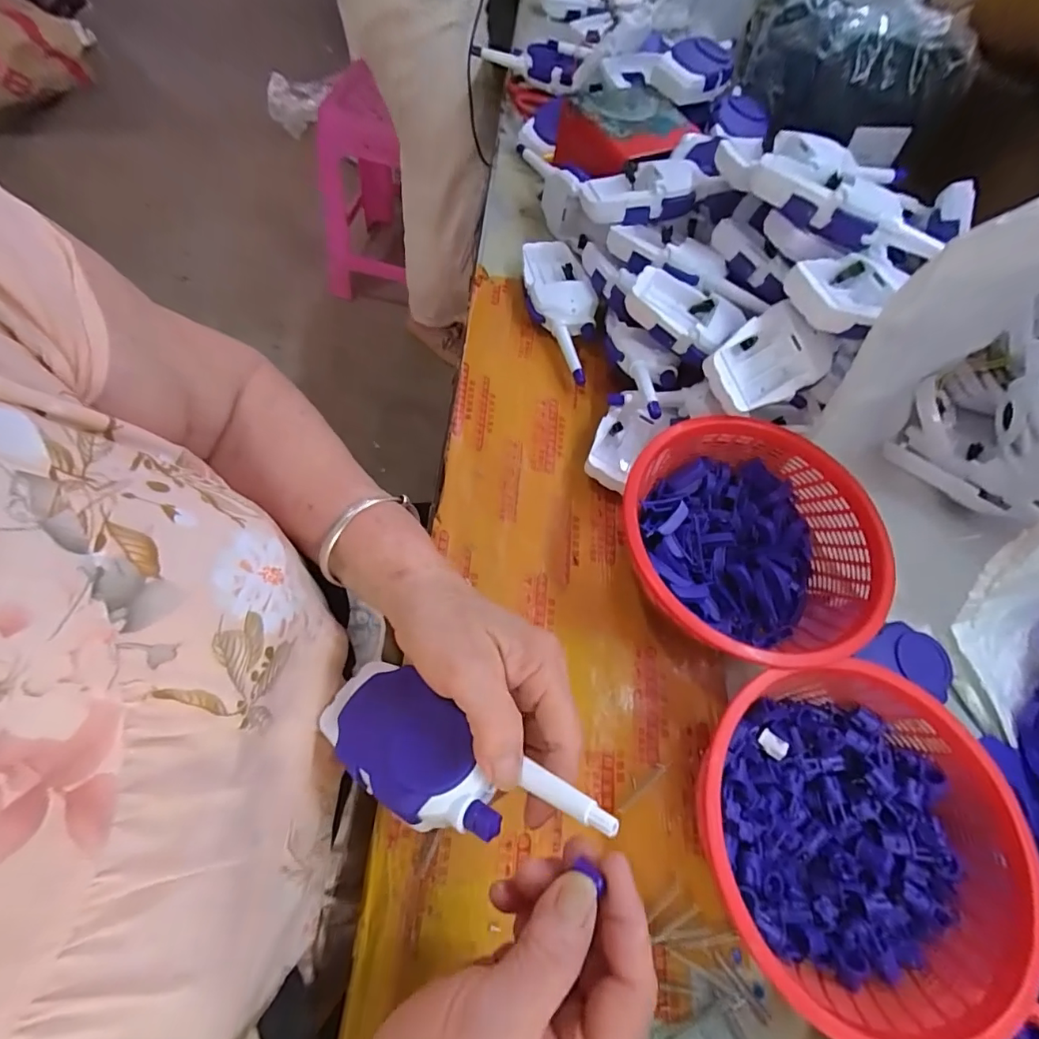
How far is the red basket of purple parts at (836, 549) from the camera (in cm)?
37.5
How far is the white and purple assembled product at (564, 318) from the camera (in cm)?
49.4
